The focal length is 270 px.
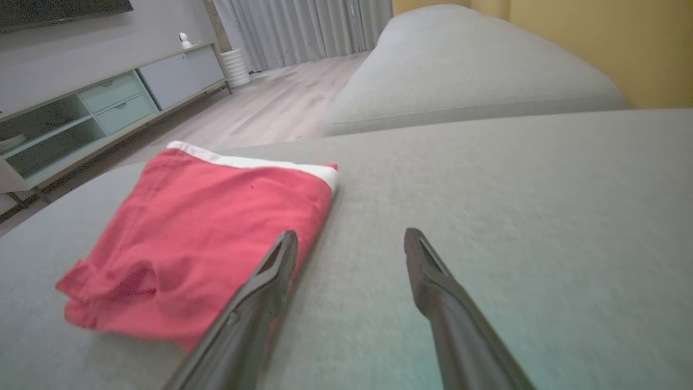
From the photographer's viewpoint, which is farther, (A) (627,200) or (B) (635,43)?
(B) (635,43)

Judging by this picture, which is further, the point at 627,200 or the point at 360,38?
the point at 360,38

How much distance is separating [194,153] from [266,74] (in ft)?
12.149

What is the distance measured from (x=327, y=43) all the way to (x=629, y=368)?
3.854 meters

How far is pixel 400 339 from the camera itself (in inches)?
5.18

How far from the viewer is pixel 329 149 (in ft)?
1.066

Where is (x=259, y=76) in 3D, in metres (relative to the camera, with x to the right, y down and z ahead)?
(-1.111, -1.780, 3.346)

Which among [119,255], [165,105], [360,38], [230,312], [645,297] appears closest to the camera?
[230,312]

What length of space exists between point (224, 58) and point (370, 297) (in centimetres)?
341.6

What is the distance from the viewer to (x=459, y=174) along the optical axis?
0.222 meters

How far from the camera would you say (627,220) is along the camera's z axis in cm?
15.5

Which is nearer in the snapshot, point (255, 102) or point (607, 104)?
point (607, 104)

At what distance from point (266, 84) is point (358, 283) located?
3176 mm

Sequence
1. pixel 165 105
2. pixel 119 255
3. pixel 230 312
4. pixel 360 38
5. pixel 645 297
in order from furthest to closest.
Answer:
pixel 360 38, pixel 165 105, pixel 119 255, pixel 645 297, pixel 230 312

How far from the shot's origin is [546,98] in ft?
1.396

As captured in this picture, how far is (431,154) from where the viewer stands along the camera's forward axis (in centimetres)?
26.0

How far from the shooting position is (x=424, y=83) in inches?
20.67

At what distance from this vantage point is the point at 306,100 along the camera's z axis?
6.488 ft

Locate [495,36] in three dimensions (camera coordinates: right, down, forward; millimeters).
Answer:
(401, -488, 702)

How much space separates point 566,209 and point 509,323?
0.096 m

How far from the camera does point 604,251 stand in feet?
0.470

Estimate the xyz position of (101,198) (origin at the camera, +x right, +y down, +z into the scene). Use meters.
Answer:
(-0.353, -0.026, 0.372)

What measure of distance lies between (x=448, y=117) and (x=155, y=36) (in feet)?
9.943
